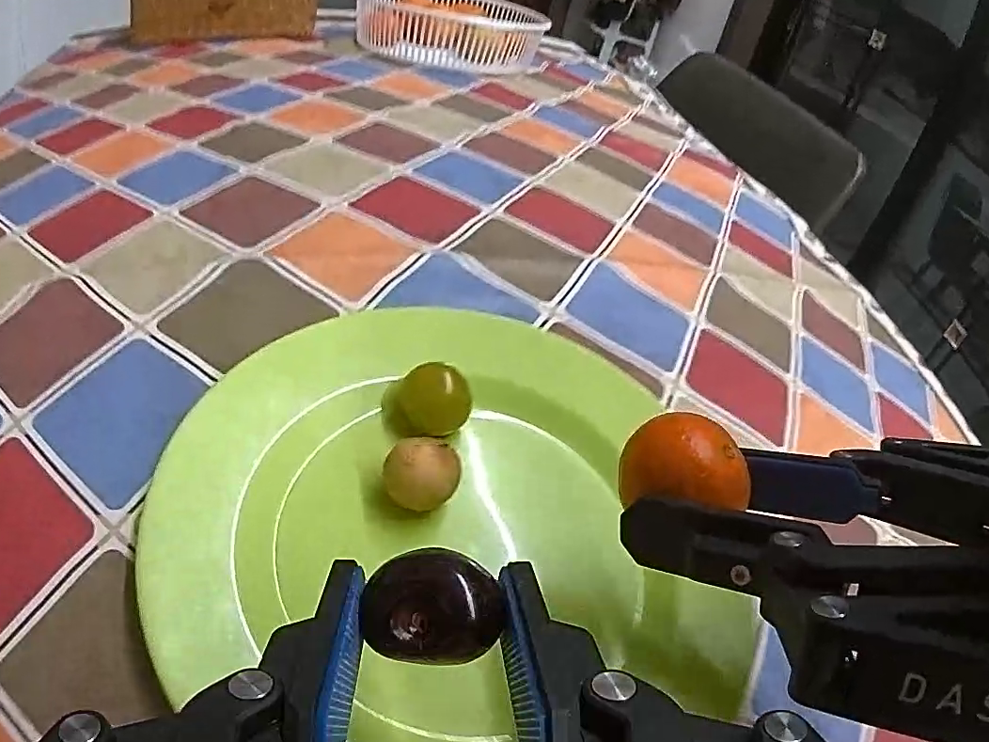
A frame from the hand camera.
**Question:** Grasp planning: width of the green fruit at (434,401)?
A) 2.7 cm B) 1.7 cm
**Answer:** A

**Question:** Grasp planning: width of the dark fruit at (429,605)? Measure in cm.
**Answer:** 2.8 cm

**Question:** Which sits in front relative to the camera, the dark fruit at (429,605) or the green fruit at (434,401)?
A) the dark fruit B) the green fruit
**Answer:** A

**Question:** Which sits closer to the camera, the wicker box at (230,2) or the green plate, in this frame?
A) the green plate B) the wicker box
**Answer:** A

